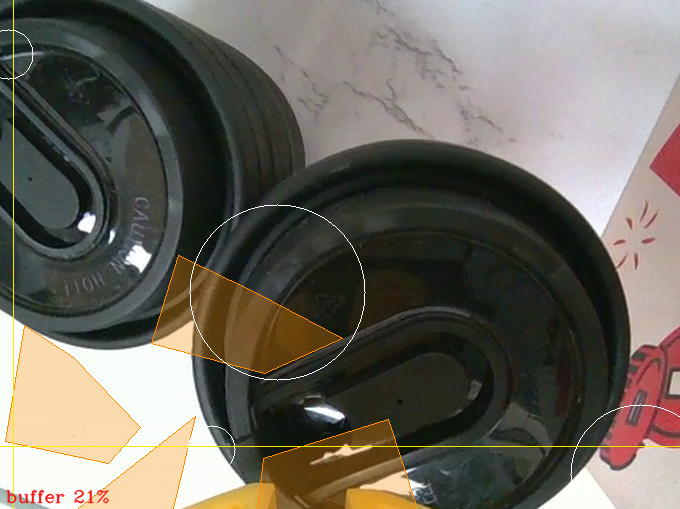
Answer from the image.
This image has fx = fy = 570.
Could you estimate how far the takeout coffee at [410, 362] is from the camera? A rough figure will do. 102 mm.
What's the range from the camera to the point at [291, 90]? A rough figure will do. 212 mm.
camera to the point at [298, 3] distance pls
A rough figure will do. 206 mm.
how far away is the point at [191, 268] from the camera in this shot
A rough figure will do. 134 mm.
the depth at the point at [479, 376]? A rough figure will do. 104 mm.
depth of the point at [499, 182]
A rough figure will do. 105 mm.
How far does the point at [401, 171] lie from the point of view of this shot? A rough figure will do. 108 mm.
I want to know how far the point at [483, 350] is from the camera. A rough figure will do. 102 mm.
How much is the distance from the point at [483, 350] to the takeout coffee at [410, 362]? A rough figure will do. 13 mm.
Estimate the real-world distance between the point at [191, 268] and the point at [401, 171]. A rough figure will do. 56 mm.
